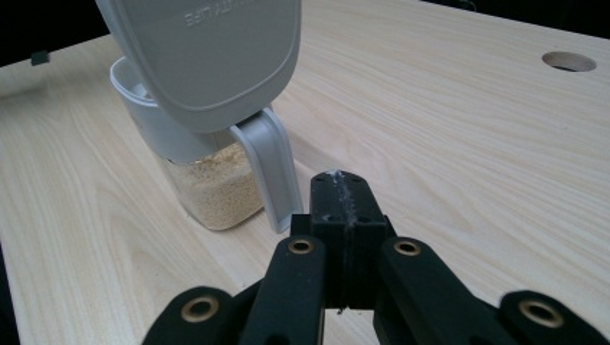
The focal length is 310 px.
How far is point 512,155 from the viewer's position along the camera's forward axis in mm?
244

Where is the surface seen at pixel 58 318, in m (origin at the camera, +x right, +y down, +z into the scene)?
(-0.142, 0.085, 0.180)

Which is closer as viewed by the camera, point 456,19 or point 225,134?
point 225,134

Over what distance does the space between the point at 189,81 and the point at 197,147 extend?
1.96 inches

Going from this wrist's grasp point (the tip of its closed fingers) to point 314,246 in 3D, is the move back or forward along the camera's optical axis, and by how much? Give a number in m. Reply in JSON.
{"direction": "back", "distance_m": 0.041}

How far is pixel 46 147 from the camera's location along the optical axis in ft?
0.987

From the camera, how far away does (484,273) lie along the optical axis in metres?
0.179

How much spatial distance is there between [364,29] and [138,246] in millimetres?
398

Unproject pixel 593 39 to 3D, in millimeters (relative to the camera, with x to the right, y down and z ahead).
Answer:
(343, -158, 370)

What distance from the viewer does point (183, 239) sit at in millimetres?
212

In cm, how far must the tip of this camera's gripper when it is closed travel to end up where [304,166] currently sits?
14.3

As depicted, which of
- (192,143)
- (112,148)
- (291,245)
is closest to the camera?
(291,245)

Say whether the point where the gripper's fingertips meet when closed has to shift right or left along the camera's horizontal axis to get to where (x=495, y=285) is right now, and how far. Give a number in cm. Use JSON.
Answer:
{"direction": "right", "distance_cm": 9.8}

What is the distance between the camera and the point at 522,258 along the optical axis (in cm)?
18.3

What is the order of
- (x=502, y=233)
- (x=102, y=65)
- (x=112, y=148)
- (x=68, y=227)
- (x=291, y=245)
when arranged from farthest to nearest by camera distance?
(x=102, y=65) → (x=112, y=148) → (x=68, y=227) → (x=502, y=233) → (x=291, y=245)

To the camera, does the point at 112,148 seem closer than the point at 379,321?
No

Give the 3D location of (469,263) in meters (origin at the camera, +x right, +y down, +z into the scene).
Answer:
(0.098, 0.054, 0.184)

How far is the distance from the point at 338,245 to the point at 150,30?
8.8 centimetres

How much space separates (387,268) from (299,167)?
7.49 inches

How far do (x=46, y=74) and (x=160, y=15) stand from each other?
1.461 ft

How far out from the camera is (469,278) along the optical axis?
178mm

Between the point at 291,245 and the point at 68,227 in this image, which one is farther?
the point at 68,227

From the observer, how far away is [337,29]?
1.483ft

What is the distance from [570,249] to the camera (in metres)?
0.185

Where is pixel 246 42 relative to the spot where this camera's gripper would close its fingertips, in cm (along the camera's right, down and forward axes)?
(-3.2, -5.8, 1.1)

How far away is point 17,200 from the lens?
0.251 metres

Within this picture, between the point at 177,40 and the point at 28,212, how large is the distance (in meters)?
0.231
